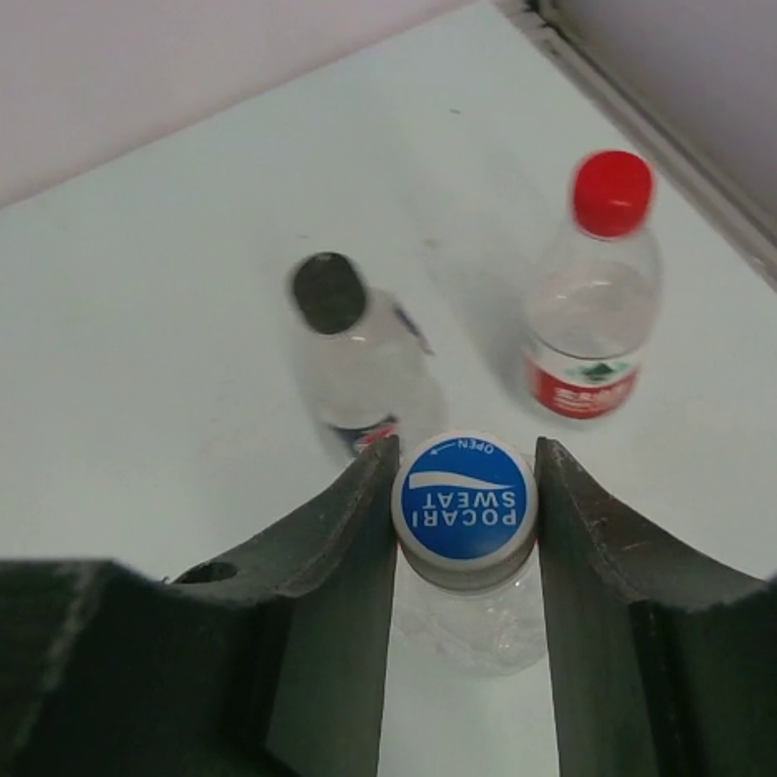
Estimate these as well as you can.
<question>With equal real widths, which would appear wider in the image: the blue-topped cap @ x=463, y=489 or the bottle @ x=593, y=298?</question>
<answer>The blue-topped cap.</answer>
<question>Viewed in portrait after a clockwise quarter-turn, does the red cap @ x=616, y=182 lie toward the bottom or top?</question>
<answer>Bottom.</answer>
<question>Photographed from the same distance, which would take up fewer pixels in the image, the red cap @ x=616, y=182 or the bottle @ x=593, y=298?</question>
<answer>The red cap.</answer>
<question>If you widened the canvas to add room next to the blue-topped cap @ x=463, y=489 on the side away from the black cap @ x=326, y=285, which edge would you extend, right or left?</question>
<answer>Right.</answer>
<question>Scanned at equal distance, which of the bottle @ x=593, y=298 or the black cap @ x=326, y=285 would fill more pixels of a time-of-flight sensor's image?</question>
<answer>The bottle.</answer>
<question>Would panning the wrist camera slightly left bring the red cap @ x=616, y=182 nearer the image centre?</question>
<answer>No.</answer>
